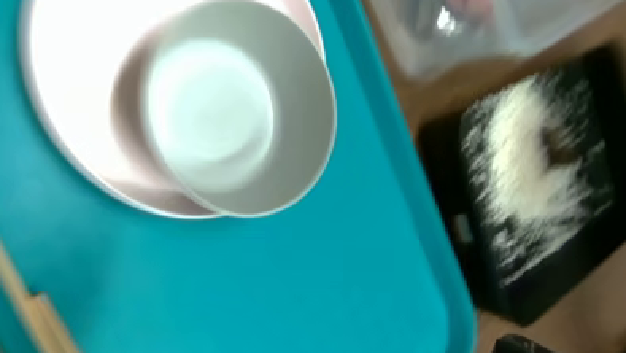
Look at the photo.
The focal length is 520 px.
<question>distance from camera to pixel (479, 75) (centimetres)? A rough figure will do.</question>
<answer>I'd estimate 48 cm.</answer>
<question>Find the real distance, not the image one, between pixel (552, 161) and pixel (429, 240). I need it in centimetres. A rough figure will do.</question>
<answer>About 18 cm apart.</answer>
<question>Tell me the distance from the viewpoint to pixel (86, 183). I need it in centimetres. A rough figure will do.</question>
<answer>Its depth is about 27 cm.</answer>
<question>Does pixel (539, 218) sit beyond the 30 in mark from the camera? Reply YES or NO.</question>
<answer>NO</answer>
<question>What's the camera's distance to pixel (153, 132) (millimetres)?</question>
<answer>Estimated at 284 mm.</answer>
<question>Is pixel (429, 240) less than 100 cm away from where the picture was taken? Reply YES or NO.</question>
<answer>YES</answer>
